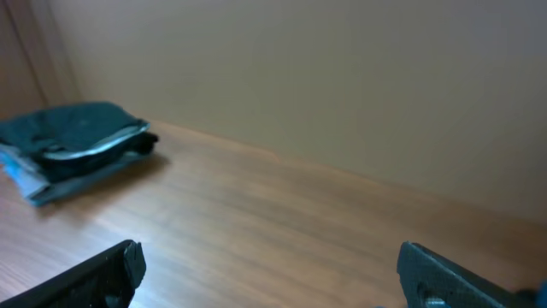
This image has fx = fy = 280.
Question: I'd like to know which is nearer the camera: the point at (376, 203) or the point at (88, 267). Answer in JSON.
Answer: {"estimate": "point at (88, 267)"}

Question: I'd like to know which is nearer the camera: the point at (391, 202) or the point at (27, 83). Answer in JSON.
Answer: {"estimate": "point at (391, 202)"}

Question: Checking: how far is the point at (27, 83) from the point at (88, 267), in centimetres? Answer in JSON.
Answer: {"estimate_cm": 104.0}

Question: camera to the point at (163, 238) distance pls
Measure in centimetres. Answer in JSON.
Answer: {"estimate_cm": 50.0}

